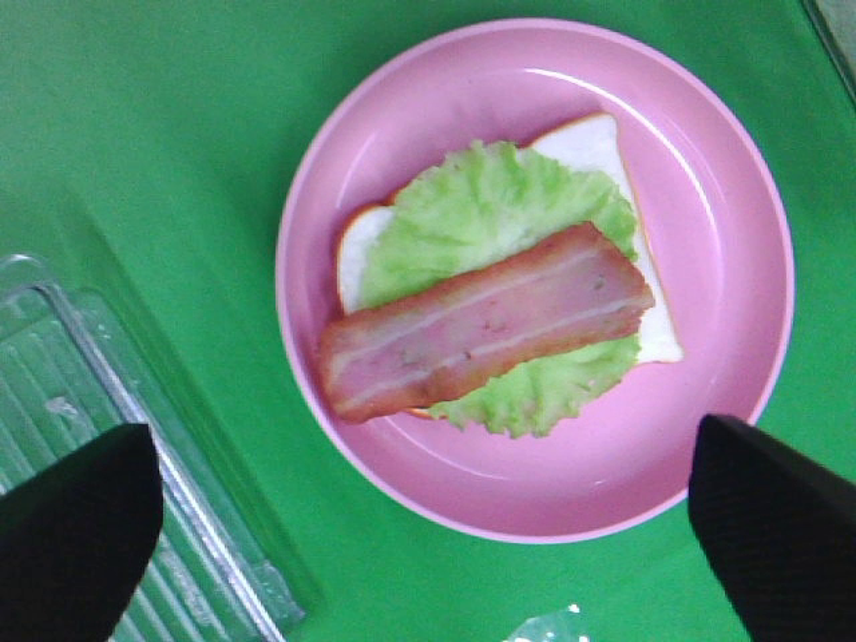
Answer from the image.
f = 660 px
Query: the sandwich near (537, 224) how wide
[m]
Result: I'd say 0.14 meters.
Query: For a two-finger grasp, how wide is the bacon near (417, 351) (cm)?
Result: I'd say 4 centimeters.
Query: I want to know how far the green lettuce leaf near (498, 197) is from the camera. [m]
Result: Approximately 0.27 meters.
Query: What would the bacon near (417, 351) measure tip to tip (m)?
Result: 0.13 meters end to end.
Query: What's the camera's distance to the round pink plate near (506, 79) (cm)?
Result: Around 27 centimeters.
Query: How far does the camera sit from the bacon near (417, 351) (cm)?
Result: Roughly 26 centimeters from the viewpoint.
